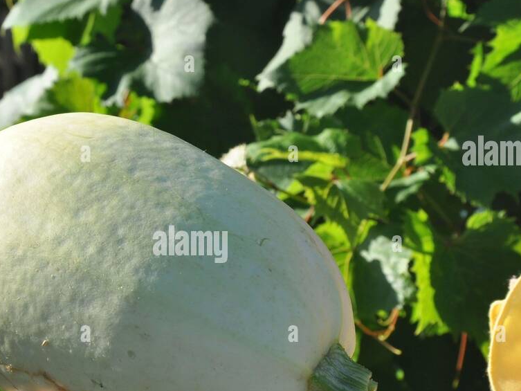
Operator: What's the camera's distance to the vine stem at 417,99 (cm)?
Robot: 85.3 cm.
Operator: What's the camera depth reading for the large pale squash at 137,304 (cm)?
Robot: 66.7 cm.
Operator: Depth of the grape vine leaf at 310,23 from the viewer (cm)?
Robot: 87.2 cm.
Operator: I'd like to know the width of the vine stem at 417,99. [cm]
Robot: 0.3 cm.
